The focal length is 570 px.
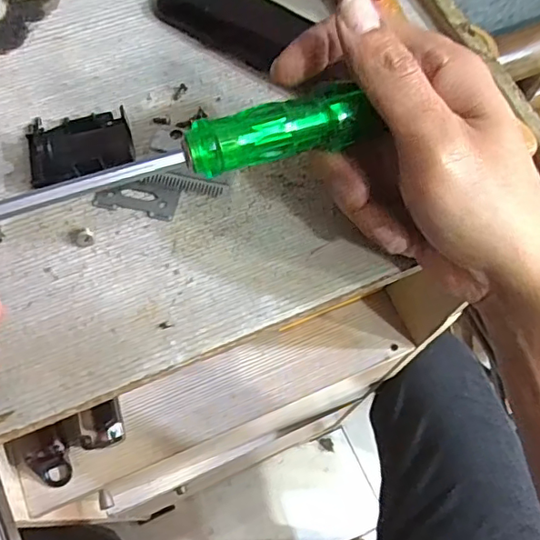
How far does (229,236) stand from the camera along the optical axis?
0.282m

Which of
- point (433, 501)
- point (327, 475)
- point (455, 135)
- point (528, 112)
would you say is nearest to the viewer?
point (455, 135)

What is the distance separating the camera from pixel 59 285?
0.270 m

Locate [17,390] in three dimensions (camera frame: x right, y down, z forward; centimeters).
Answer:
(-11.1, 5.3, 25.0)

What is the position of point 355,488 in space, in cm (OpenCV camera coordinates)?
(16.2, 41.7, 108.5)

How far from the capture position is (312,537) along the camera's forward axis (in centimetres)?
106.2

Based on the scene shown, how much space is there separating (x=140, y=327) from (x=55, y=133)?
112 millimetres

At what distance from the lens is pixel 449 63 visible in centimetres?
22.0

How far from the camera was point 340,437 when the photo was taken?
113.5cm

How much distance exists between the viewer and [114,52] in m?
0.322

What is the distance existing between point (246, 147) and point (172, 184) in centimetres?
7.8

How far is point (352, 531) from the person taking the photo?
105.9 cm

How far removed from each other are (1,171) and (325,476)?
947mm

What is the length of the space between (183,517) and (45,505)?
24.49 inches

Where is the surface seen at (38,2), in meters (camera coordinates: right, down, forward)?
(-0.135, -0.156, 0.333)

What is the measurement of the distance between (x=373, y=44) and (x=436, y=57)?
2.8 centimetres

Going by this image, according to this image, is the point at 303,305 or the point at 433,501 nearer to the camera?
the point at 303,305

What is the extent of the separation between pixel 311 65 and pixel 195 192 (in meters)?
0.088

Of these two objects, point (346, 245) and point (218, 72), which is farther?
point (218, 72)

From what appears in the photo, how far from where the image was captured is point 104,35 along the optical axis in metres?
0.326

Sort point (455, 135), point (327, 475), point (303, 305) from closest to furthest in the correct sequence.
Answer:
point (455, 135), point (303, 305), point (327, 475)

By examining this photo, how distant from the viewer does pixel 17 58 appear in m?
0.317

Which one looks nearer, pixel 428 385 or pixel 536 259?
pixel 536 259
